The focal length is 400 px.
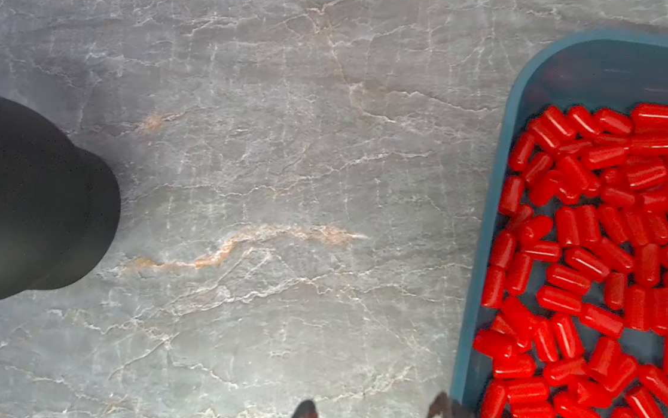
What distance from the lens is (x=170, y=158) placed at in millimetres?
310

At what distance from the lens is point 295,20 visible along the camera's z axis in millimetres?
311

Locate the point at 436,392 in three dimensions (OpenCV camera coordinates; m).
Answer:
(0.063, 0.103, 0.241)

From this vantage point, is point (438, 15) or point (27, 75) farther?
point (27, 75)

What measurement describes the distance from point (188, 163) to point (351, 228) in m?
0.13

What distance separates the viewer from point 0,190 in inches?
8.84

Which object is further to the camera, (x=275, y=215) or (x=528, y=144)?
(x=275, y=215)

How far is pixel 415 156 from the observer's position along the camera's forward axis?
271mm

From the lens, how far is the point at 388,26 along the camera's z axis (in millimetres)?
293

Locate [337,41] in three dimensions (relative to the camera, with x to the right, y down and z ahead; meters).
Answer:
(0.004, -0.117, 0.299)

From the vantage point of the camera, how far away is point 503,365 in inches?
8.74

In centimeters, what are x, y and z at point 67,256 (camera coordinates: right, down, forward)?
(-16.3, 2.7, 26.9)

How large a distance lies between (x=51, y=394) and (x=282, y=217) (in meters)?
0.19

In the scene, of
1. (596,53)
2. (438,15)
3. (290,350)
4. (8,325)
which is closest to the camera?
(596,53)

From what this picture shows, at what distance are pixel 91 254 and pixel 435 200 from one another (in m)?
0.24

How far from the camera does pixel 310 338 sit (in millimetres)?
263

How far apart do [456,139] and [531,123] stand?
0.05 metres

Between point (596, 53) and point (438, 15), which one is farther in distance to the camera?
point (438, 15)

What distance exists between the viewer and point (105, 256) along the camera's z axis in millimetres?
306

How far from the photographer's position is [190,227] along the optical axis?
0.30m

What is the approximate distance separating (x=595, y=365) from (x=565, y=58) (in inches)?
6.22

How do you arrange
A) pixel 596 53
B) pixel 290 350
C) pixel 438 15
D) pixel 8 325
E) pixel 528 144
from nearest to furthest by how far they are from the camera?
pixel 596 53 < pixel 528 144 < pixel 290 350 < pixel 438 15 < pixel 8 325

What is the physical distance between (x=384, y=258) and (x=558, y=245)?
0.11m
